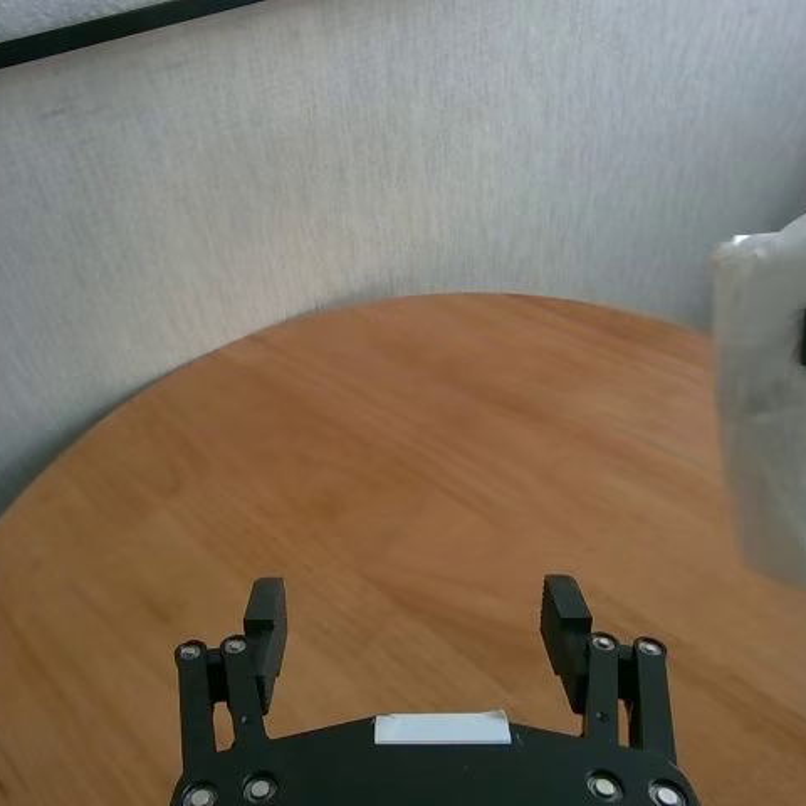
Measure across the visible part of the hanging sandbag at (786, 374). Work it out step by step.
True size: about 12.8 cm
Endpoints: (768, 575), (801, 215)
Apparent size = sqrt((801 - 768)^2 + (575 - 215)^2) = 362 px
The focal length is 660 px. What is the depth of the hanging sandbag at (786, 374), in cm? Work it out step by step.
Distance from the camera = focal length * true size / apparent size = 660 * 12.8 / 362 = 23.3 cm
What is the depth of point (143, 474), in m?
0.451
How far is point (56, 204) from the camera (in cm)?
42.1
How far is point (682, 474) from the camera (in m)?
0.396
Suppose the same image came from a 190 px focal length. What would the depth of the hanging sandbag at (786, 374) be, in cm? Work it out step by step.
Distance from the camera = focal length * true size / apparent size = 190 * 12.8 / 362 = 6.7 cm
